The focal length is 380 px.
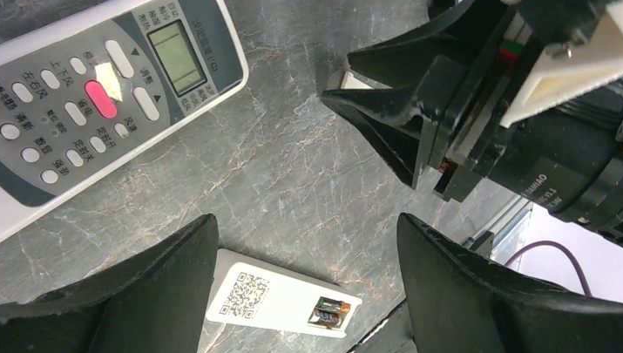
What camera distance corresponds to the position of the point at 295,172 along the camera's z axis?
9.49 inches

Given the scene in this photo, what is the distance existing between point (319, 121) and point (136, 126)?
0.400 ft

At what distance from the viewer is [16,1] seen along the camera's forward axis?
0.411ft

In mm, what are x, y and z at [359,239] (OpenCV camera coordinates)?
(40, 53, 316)

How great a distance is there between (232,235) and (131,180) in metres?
0.07

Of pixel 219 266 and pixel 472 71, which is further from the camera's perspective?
pixel 219 266

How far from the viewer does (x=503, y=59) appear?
127 millimetres

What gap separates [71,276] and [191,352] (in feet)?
0.28

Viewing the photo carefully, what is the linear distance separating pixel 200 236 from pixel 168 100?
0.208ft

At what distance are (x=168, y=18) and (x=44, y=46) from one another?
4.4 cm

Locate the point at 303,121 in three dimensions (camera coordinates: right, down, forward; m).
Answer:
(-0.005, -0.034, 0.234)

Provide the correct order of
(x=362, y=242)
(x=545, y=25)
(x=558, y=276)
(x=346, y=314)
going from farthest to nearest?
1. (x=558, y=276)
2. (x=362, y=242)
3. (x=346, y=314)
4. (x=545, y=25)

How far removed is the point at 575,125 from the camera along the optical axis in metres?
0.14

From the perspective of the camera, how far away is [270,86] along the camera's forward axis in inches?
8.22

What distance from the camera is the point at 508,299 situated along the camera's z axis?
69 millimetres

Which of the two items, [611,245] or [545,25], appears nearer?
[545,25]

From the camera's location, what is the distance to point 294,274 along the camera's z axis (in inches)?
9.67

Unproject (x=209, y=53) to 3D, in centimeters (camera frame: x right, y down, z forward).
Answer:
(-4.4, -5.3, 16.1)

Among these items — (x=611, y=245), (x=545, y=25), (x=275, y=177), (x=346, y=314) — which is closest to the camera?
(x=545, y=25)

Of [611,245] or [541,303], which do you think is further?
[611,245]

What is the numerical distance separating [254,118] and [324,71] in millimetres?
58

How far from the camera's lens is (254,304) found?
219 millimetres

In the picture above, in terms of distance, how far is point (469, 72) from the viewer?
4.96 inches
